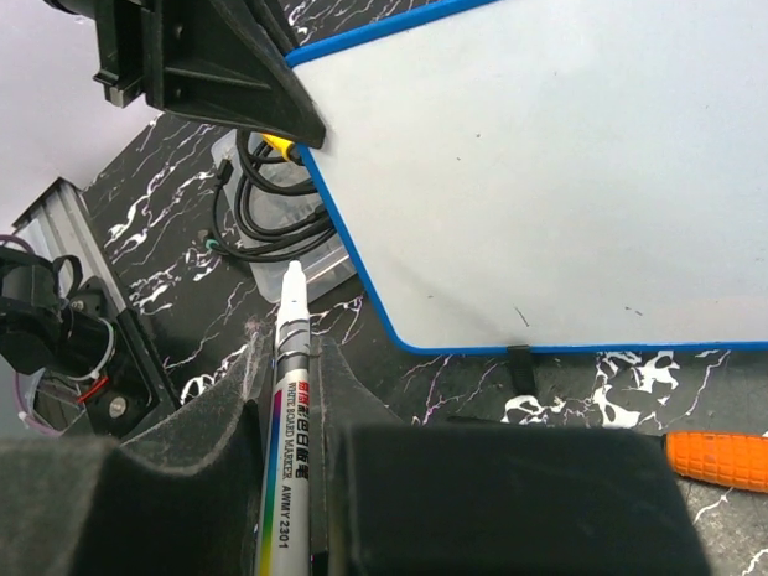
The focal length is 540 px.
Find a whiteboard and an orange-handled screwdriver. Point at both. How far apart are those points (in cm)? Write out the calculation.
Whiteboard: at (576, 166), depth ≈ 23.3 cm
Orange-handled screwdriver: at (754, 463), depth ≈ 25.7 cm
Gap in the image plane ≈ 17.0 cm
Depth gap = 25.7 − 23.3 = 2.4 cm
Total distance = √(gap in the image plane² + depth gap²) = √(17.0² + 2.4²) = 17.2 cm
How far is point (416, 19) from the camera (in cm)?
21.1
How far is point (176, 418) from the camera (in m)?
0.09
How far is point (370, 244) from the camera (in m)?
0.30
